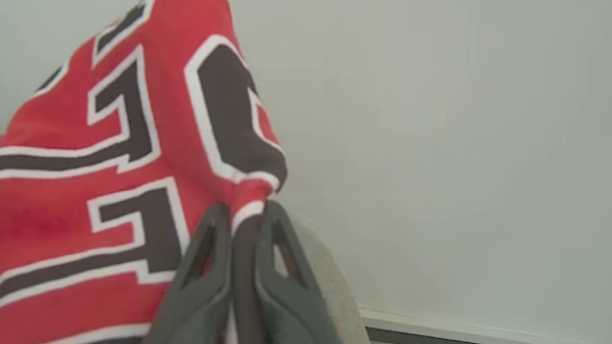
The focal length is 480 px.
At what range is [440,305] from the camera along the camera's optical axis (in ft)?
2.197

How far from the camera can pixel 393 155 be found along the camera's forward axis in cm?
50.3

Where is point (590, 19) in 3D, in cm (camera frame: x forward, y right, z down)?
(44.5, 24.7, -13.3)

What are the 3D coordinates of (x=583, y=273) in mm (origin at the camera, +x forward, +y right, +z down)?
(675, 377, 139)

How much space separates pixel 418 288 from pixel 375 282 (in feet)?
0.209

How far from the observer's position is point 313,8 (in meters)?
0.403

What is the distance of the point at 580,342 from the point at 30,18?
87.9 centimetres

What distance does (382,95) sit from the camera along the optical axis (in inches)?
18.14

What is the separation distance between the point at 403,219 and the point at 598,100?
0.224 meters

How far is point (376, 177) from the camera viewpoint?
516mm

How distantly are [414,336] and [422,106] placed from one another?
0.369 meters

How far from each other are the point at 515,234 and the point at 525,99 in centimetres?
19.2

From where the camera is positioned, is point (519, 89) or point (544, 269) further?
point (544, 269)

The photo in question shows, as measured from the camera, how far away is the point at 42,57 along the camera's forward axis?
0.379 m

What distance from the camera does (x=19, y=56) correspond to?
1.233 feet

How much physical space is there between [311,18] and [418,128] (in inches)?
6.29

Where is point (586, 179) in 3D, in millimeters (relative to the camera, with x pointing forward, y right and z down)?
(564, 313, 9)

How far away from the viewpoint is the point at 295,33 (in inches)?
16.21

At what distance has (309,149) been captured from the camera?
1.578 ft

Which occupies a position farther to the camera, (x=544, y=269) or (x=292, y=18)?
(x=544, y=269)
